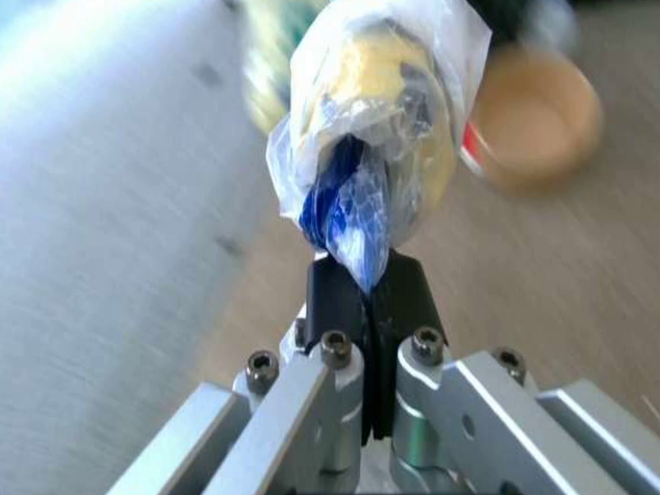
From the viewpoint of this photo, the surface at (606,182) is nineteen inches away.
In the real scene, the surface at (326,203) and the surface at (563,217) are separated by eighteen inches, point to point.
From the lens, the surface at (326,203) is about five inches away.
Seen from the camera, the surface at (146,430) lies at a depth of twenty inches.
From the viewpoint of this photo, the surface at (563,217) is nineteen inches away.
